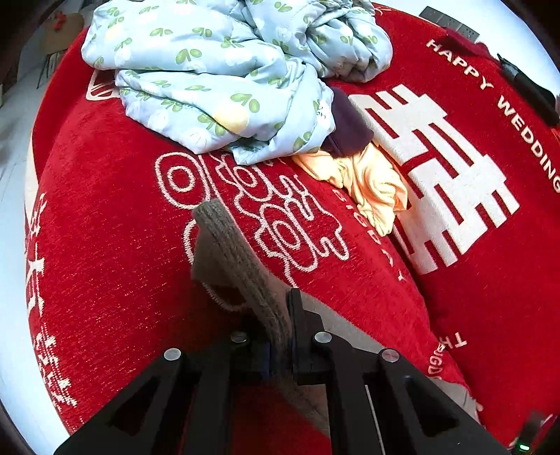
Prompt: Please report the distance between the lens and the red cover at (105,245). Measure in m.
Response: Roughly 0.101 m.

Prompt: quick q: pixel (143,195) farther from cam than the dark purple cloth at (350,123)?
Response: No.

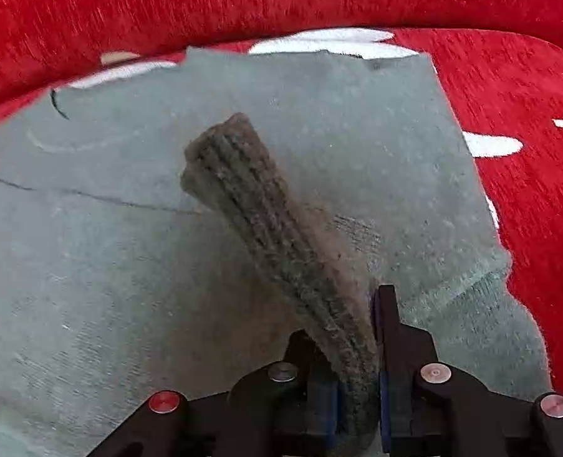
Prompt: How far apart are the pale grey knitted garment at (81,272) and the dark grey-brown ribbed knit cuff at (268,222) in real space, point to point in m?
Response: Roughly 0.151 m.

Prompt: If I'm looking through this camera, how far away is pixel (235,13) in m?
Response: Roughly 0.255 m.

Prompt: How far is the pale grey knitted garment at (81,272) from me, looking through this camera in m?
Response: Roughly 0.179 m.

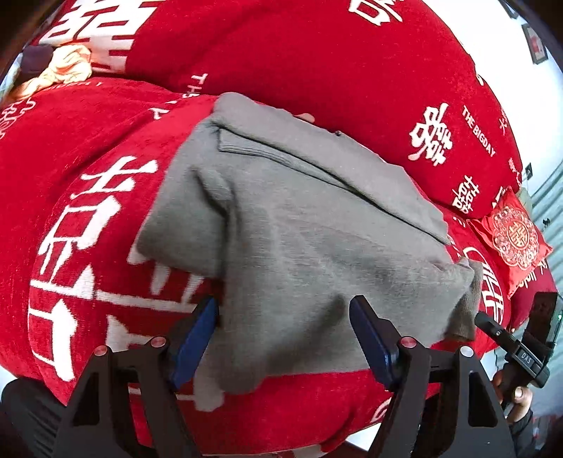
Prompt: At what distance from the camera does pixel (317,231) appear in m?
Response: Roughly 0.138 m.

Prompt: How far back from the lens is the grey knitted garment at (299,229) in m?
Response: Roughly 0.138 m.

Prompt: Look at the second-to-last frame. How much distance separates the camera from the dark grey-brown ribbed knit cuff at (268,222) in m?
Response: Roughly 0.069 m.

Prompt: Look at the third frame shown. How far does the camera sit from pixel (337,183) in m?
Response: Roughly 0.235 m.

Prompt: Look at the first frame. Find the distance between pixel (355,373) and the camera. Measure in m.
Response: Roughly 0.058 m.

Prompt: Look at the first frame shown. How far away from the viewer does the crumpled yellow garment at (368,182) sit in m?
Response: Roughly 0.348 m.

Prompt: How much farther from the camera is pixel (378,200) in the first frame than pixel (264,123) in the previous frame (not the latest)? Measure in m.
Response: 0.139 m.

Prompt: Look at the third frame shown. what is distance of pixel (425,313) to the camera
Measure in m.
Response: Roughly 0.149 m.

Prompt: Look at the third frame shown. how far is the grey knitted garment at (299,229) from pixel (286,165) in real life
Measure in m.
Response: Roughly 0.107 m.

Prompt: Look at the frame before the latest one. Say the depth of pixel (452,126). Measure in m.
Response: Roughly 0.190 m.

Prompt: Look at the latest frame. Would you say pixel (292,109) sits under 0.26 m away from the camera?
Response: No.

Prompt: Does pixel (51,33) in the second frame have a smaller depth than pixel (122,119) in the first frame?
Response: No.

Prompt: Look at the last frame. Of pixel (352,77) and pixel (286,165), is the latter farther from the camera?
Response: No.

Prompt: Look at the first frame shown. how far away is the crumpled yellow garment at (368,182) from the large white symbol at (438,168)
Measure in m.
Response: Roughly 0.146 m.

